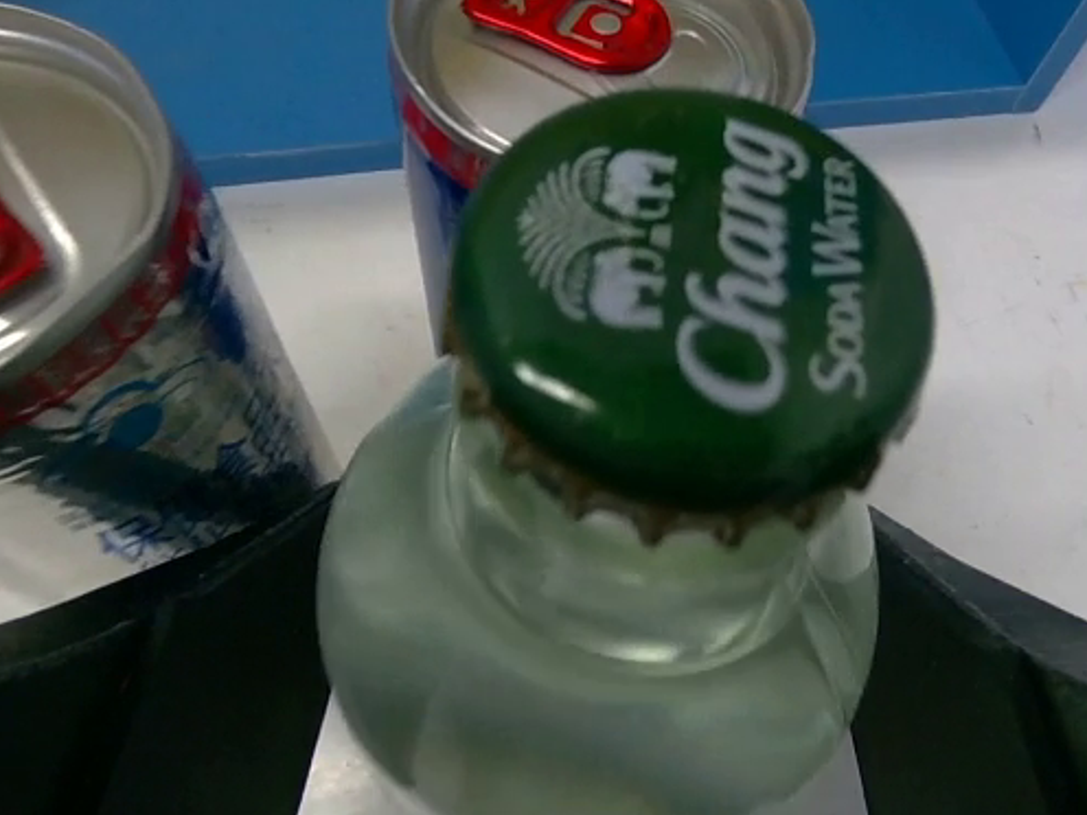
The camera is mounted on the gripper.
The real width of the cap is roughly three centimetres.
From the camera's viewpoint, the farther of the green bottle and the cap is the green bottle.
